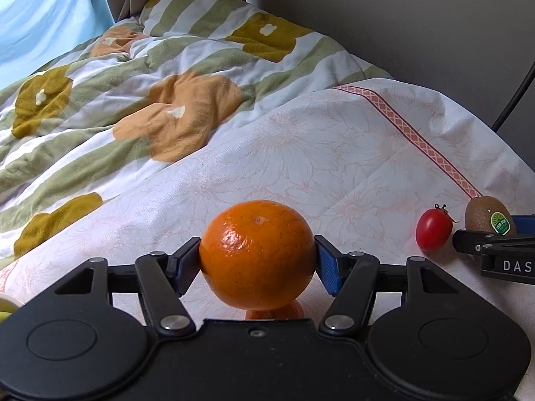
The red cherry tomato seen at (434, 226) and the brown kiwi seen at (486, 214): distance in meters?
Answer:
0.053 meters
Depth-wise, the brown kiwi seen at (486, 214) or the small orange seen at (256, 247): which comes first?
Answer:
The small orange
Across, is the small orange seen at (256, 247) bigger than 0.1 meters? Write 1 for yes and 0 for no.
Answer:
0
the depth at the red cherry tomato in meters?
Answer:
0.181 meters
